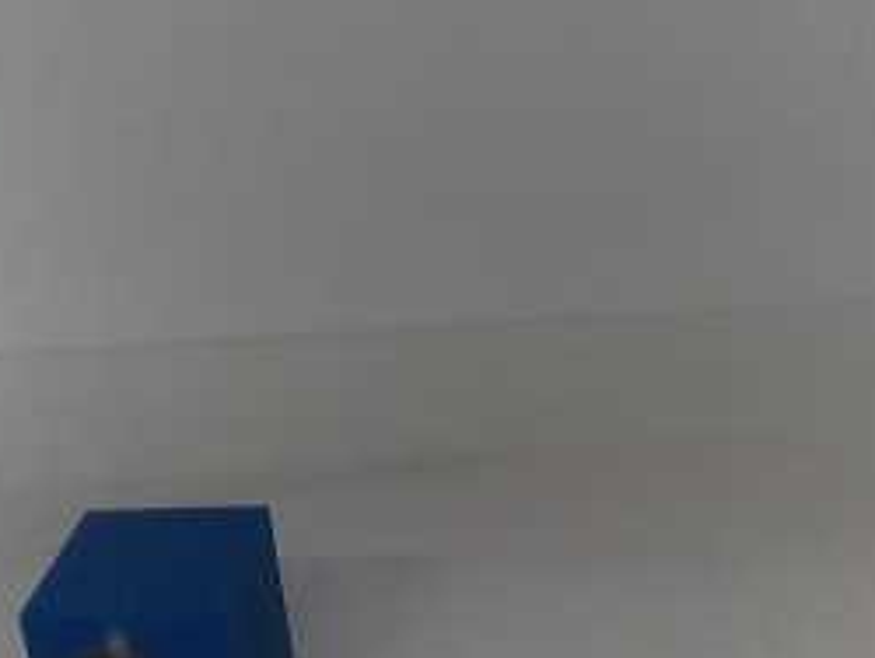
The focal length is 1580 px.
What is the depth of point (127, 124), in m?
0.63
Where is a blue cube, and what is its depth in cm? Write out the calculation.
Pixel: (162, 579)
Edges: (26, 642), (288, 642)
Span in pixels = 288 − 26 = 262 px
True span ≈ 6.8 cm
Depth = focal length × true span ÷ span in pixels = 1580 × 6.8 ÷ 262 = 41.0 cm
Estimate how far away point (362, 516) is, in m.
0.52
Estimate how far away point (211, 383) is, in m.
0.62
